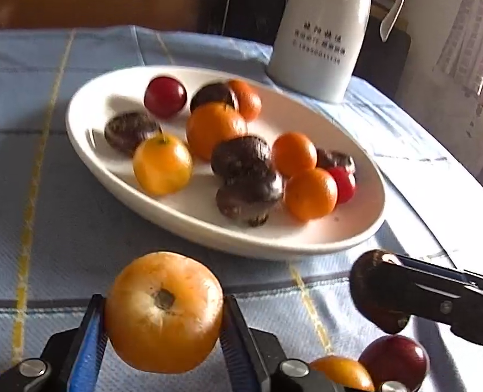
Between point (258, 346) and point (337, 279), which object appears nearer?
point (258, 346)

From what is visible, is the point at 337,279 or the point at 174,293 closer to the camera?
the point at 174,293

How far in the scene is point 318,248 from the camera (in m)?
0.175

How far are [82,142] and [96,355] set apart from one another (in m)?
0.132

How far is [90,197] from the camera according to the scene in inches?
8.03

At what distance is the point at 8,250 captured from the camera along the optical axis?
5.93 inches

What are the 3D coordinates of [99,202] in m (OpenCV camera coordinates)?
(-0.090, 0.004, 0.203)

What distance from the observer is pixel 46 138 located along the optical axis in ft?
0.786

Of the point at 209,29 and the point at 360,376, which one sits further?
the point at 209,29

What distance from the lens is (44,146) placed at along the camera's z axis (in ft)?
0.758

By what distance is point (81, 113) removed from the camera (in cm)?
22.5

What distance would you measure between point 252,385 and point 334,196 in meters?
0.173

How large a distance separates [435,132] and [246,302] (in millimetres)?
1671

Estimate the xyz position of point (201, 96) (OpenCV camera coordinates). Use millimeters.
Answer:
(-33, -87, 291)

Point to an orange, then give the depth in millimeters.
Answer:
(163, 311), 99 millimeters

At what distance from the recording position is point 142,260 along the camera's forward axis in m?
0.111

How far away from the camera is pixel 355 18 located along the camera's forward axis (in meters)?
0.466

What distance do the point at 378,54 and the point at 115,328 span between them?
5.437ft
